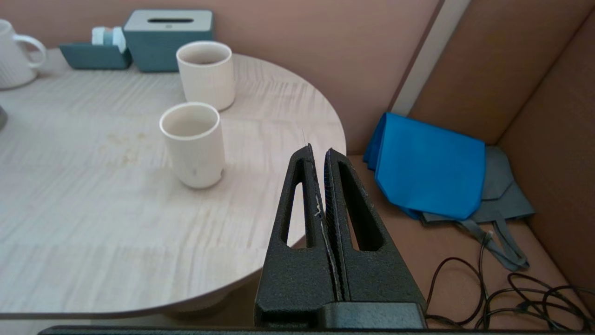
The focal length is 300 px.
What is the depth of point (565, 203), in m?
0.70
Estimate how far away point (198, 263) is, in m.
0.35
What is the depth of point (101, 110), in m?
0.54
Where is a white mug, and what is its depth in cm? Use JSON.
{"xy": [17, 66], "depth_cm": 55.7}
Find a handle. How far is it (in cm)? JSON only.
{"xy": [25, 38], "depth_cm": 54.9}
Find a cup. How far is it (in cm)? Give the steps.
Pixel: (214, 93)
Edge pixels: (181, 78), (233, 73)
Apparent size = √((233 - 181)² + (78 - 73)²) = 52 px
Physical size ≈ 9.0 cm
Depth = focal length · physical size / apparent size = 300 · 9.0 / 52 = 51.9 cm
